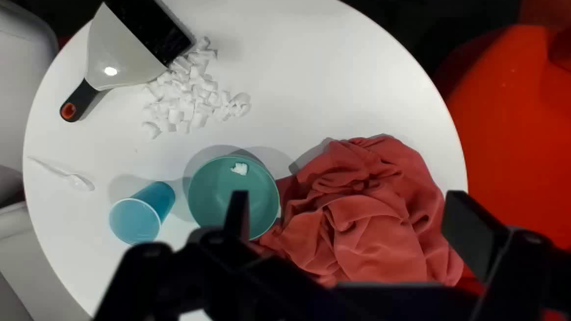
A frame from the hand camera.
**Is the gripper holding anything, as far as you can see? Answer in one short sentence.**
The gripper doesn't appear to be holding anything.

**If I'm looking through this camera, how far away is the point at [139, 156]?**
72.2 centimetres

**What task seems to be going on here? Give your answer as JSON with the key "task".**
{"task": "clearing up a round white table, perhaps by gathering the small white pieces"}

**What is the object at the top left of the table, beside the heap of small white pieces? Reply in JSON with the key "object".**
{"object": "a scraper or dustpan-like tool with a black and orange handle"}

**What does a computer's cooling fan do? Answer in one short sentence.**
It moves air over hot parts to keep them from overheating.

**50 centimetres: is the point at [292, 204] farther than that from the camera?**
yes

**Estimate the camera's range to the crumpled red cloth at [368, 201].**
60.9 centimetres

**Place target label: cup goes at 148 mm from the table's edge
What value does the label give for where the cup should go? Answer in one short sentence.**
The label gives 148 mm from the table's edge.

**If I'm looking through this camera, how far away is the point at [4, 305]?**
130.3 centimetres

